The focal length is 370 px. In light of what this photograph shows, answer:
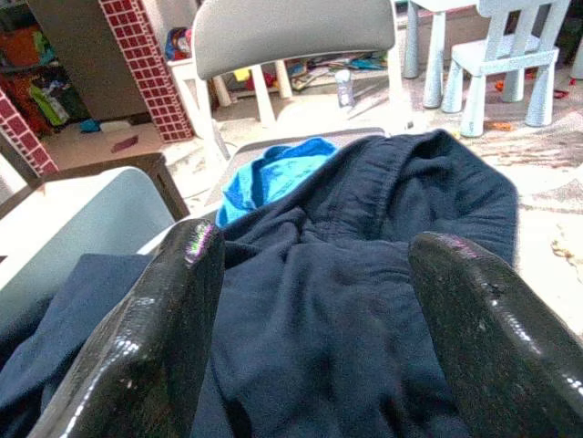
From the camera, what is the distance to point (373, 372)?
0.136 m

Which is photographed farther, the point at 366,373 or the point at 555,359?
the point at 366,373

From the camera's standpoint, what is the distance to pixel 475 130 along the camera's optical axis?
4.590ft

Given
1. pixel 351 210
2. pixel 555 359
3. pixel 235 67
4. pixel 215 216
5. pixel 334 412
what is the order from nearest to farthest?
1. pixel 555 359
2. pixel 334 412
3. pixel 351 210
4. pixel 215 216
5. pixel 235 67

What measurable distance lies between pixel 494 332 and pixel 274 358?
0.094m

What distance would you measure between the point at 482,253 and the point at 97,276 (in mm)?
160

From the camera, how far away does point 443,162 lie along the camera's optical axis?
0.939ft

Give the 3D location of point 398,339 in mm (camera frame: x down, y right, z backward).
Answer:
(49, 42, -149)

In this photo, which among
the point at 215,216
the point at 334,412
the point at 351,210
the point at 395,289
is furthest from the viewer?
the point at 215,216

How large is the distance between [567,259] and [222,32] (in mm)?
985

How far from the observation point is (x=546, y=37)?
1.199 metres

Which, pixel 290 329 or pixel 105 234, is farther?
pixel 105 234

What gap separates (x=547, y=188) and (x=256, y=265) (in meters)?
1.217

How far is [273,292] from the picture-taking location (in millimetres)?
174

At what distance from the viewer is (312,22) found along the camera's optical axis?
740 millimetres

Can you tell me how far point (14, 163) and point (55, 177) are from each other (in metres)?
0.105

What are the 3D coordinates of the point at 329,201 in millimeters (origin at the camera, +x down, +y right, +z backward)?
(-14, 30, -310)

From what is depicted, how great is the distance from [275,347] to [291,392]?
0.017 meters

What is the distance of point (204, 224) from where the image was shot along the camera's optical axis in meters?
0.093

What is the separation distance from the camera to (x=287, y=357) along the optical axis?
0.141m

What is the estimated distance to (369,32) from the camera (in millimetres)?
719

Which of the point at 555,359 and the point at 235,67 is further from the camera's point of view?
the point at 235,67

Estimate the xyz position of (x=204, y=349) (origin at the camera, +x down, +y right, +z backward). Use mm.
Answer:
(29, -20, -81)
